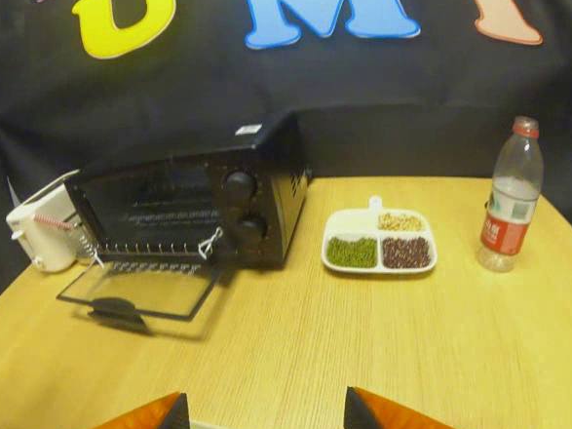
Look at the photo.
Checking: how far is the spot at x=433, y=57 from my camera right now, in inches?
~18.2 in
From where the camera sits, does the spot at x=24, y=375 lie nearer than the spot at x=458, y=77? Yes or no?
yes
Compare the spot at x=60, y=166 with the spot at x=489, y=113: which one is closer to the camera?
the spot at x=489, y=113
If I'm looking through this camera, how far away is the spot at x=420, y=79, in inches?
~19.4 in
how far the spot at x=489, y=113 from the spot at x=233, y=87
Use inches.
~19.9 in
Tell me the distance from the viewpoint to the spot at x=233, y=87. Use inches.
~22.7 in
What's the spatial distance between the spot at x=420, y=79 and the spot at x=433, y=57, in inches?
~2.5 in
